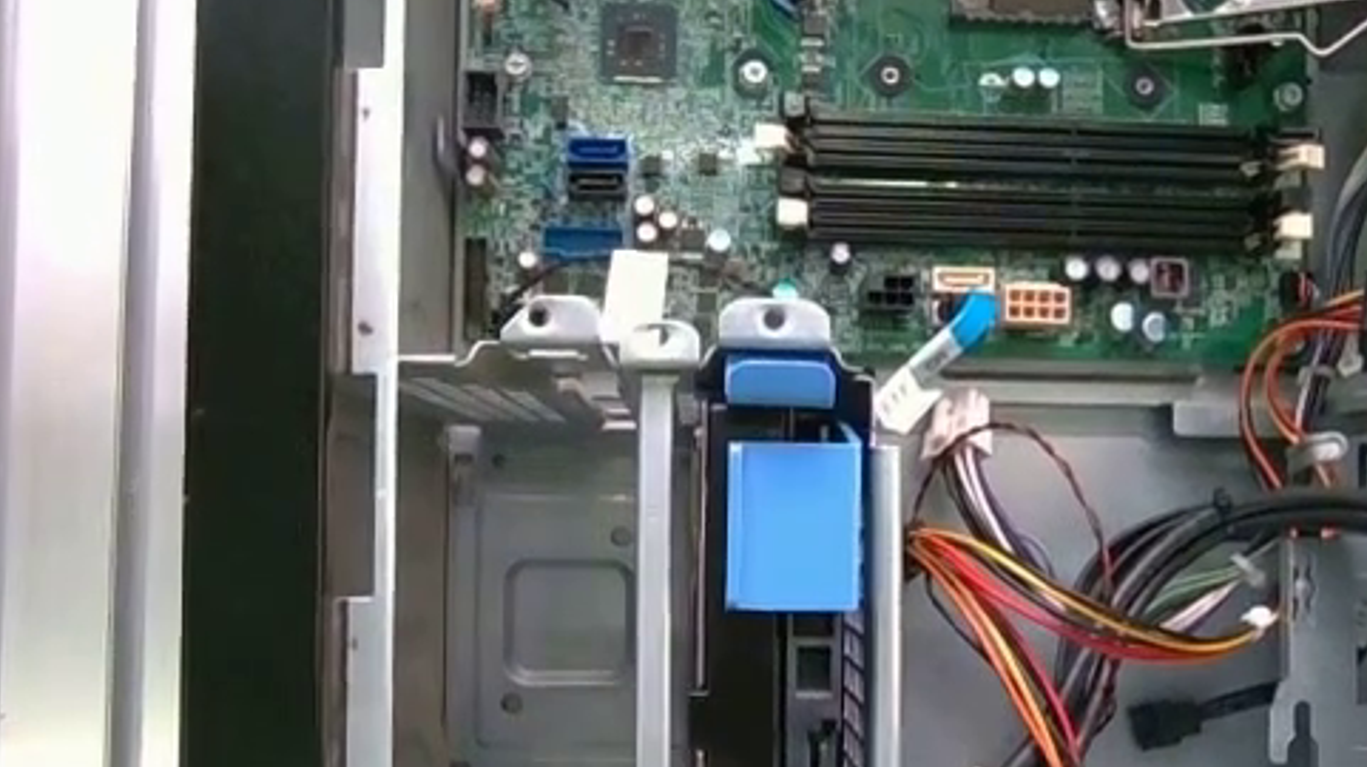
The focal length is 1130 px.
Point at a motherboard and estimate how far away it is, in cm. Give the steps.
Position in the image: (788, 44)
Opposite edges: (464, 69), (1305, 69)
Apparent size = 1305 − 464 = 841 px
Real size ≈ 24.2 cm
Depth = focal length × real size ÷ apparent size = 1130 × 24.2 ÷ 841 = 32.5 cm
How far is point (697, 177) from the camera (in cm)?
31.5
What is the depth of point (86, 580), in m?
0.318
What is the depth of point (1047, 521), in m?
0.331
